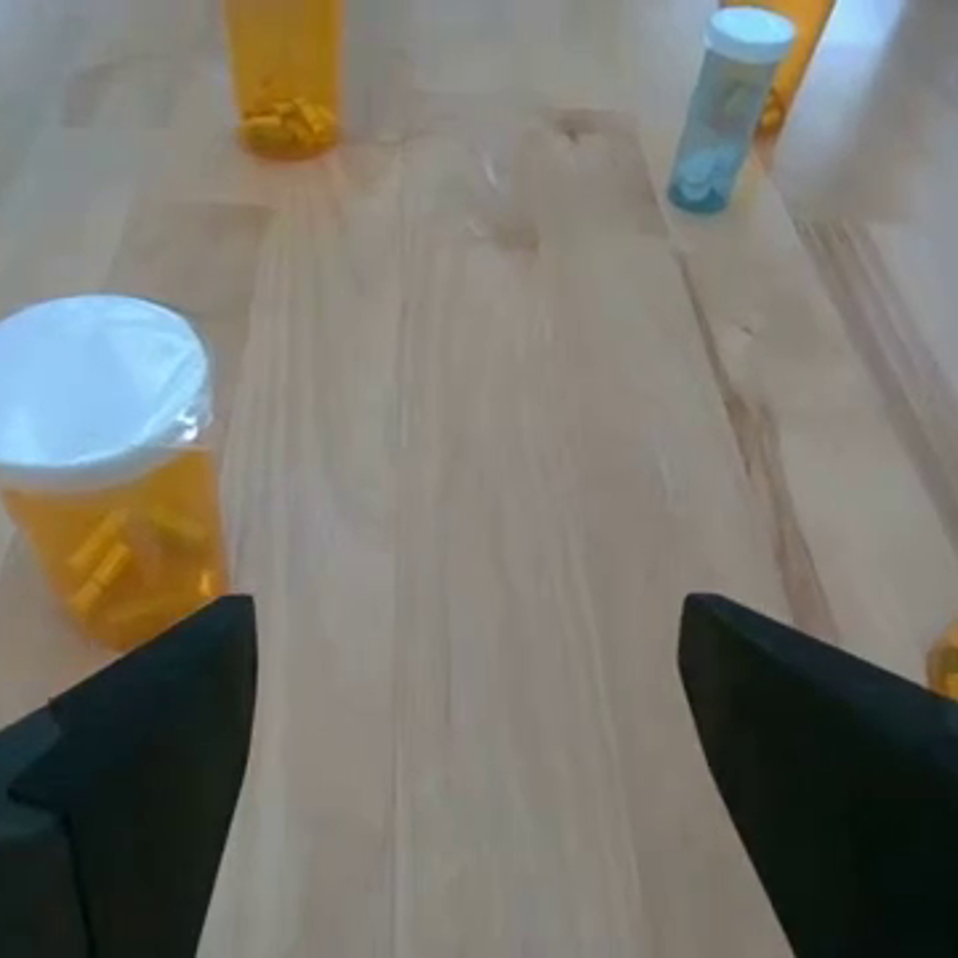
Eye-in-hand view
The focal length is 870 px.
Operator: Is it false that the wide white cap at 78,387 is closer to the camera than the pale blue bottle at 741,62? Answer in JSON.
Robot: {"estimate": "no"}
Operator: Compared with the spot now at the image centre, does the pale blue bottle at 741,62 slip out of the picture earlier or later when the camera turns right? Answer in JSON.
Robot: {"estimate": "later"}
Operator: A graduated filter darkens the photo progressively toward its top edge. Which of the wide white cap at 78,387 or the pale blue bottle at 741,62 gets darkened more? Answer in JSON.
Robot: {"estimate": "the pale blue bottle"}
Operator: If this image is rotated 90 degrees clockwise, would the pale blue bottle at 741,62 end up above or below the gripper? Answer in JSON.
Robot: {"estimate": "below"}
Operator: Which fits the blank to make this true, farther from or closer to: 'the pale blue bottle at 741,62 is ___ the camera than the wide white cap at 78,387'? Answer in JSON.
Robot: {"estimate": "farther from"}
